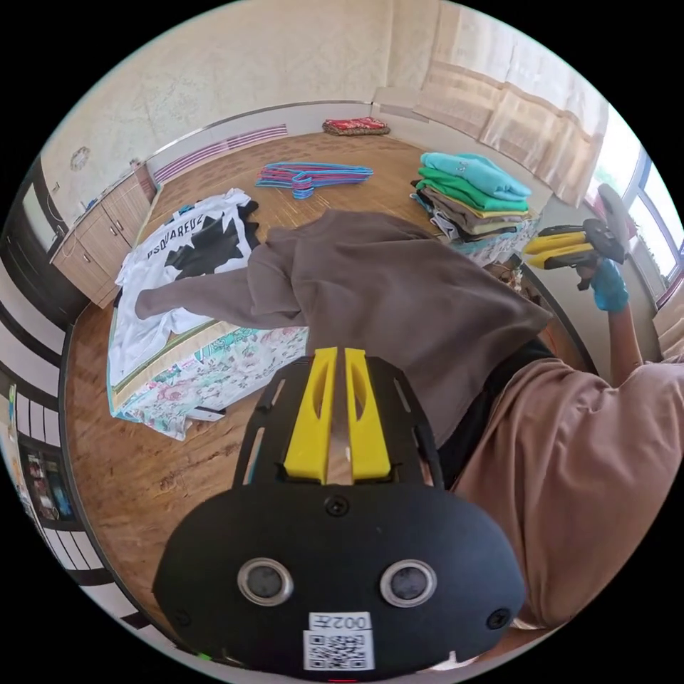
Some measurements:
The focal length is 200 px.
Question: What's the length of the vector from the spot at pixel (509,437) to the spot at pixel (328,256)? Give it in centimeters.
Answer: 50.7 cm.

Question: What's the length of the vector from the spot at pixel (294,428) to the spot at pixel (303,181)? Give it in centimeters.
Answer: 86.1 cm.

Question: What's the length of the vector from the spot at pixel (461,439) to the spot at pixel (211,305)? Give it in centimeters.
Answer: 57.6 cm.

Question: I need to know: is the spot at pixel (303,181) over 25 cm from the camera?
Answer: Yes.

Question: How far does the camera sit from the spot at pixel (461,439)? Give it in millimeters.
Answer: 236 mm.

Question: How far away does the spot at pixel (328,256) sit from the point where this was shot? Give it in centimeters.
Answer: 46.6 cm.

